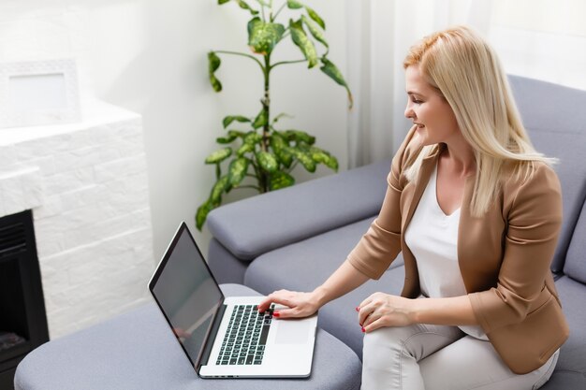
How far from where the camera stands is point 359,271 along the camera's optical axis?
1.80m

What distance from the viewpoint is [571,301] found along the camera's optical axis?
1994mm

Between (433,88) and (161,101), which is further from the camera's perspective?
(161,101)

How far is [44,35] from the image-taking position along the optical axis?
2414 millimetres

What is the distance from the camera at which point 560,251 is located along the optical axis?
7.00 feet

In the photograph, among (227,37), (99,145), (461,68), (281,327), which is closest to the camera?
(461,68)

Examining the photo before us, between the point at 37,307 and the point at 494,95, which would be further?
the point at 37,307

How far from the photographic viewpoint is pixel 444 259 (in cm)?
162

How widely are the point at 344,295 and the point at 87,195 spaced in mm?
960

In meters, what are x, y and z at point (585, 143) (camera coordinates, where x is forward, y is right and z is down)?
(2.13, 0.80, -0.14)

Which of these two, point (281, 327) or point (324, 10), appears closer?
point (281, 327)

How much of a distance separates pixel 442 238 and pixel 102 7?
147 cm

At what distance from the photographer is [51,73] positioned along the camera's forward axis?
2.37m

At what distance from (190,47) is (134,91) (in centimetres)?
26

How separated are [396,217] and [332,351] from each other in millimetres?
335

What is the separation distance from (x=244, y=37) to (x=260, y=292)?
109 cm

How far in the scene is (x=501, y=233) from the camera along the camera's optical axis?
1.56m

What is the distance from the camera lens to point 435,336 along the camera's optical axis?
164cm

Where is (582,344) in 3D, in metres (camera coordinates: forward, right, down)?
(1.79, 0.66, 0.34)

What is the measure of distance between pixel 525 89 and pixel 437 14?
46 centimetres

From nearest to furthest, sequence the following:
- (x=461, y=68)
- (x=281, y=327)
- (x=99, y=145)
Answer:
(x=461, y=68) → (x=281, y=327) → (x=99, y=145)

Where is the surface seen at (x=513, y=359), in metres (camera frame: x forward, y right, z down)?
(1.57, 0.44, 0.33)

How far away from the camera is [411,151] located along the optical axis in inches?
68.2
